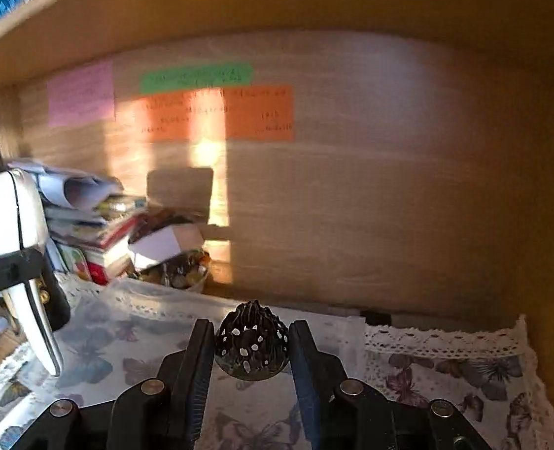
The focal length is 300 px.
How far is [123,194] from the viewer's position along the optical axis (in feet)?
1.271

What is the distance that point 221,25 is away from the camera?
0.257m

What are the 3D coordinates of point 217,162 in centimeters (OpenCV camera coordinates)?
(-7.0, -7.5, 35.3)

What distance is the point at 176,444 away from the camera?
57 mm

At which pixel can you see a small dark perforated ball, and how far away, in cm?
(252, 346), 10.5 cm

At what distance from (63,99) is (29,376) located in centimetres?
38.5

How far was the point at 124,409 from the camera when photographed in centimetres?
5.9

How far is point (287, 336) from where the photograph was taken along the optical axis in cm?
11.2

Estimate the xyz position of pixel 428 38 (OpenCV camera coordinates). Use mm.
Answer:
(156, -192, 237)

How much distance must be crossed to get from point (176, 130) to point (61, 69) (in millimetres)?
225

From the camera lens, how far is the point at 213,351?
0.345 feet

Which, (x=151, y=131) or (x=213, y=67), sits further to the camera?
(x=151, y=131)

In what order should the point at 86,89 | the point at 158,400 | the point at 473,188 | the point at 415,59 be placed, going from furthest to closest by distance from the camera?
1. the point at 86,89
2. the point at 473,188
3. the point at 415,59
4. the point at 158,400

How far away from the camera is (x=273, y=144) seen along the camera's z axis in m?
0.333

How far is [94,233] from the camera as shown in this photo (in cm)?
29.1

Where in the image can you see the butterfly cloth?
[454, 383]

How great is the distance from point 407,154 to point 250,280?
258 mm

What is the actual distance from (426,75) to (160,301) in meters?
0.382

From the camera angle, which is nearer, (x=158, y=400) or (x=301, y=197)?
(x=158, y=400)
